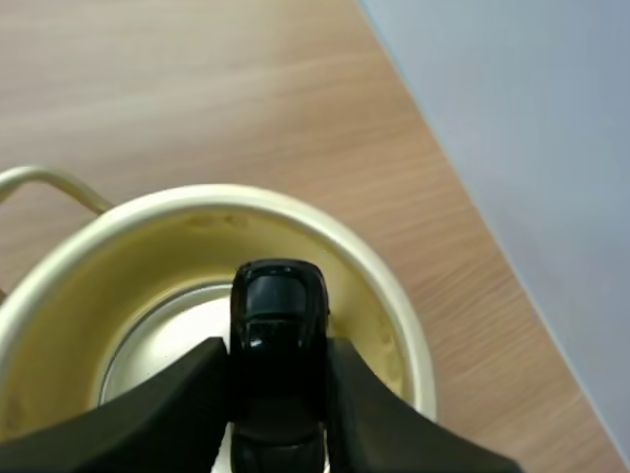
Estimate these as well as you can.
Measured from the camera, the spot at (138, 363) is 20.6cm away.
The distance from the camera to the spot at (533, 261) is 24.5cm.
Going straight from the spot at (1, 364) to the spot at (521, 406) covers 24.2cm.
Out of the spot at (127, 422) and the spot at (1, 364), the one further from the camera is the spot at (1, 364).
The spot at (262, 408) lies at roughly 11.2cm from the camera.
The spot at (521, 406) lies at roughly 22.9cm from the camera.
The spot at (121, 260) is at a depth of 17.6cm.
